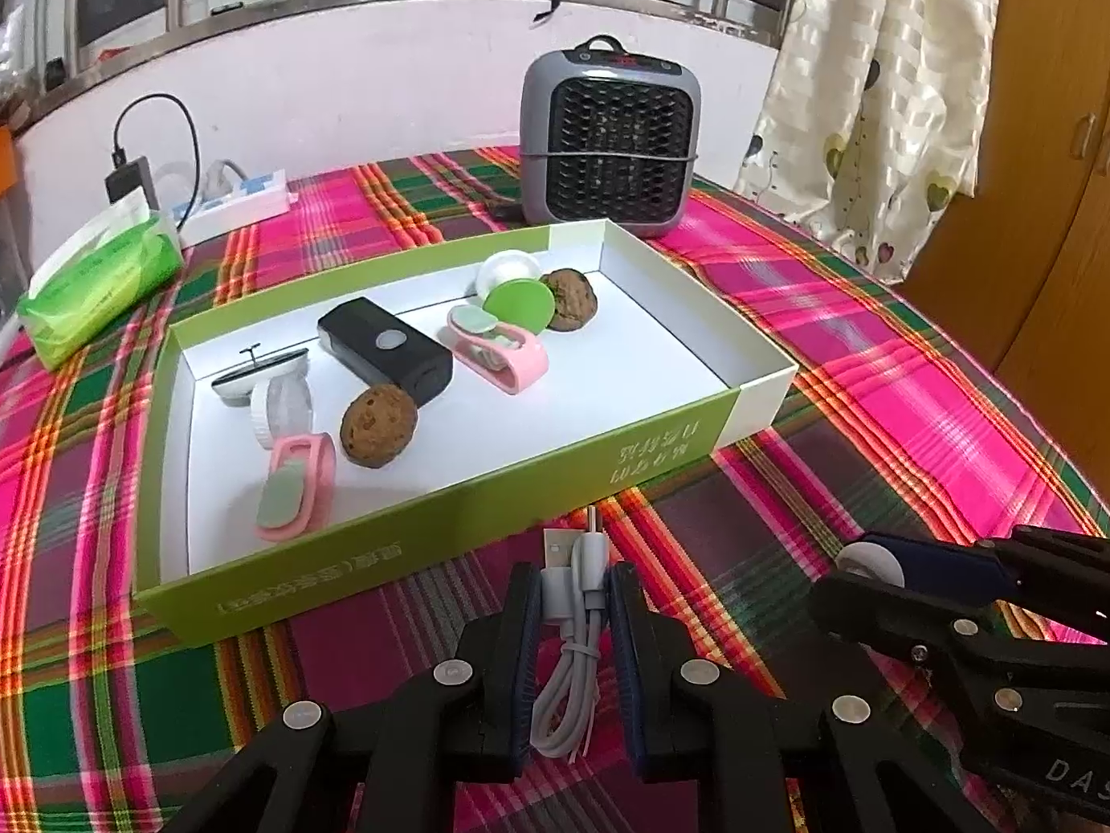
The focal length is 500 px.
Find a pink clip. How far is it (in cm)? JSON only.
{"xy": [525, 363], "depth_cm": 19.3}
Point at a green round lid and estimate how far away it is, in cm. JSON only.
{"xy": [521, 301], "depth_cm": 21.0}
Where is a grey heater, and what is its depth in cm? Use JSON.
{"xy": [606, 120], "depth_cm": 25.3}
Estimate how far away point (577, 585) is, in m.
0.117
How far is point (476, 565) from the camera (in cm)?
15.1
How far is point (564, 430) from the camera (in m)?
0.193
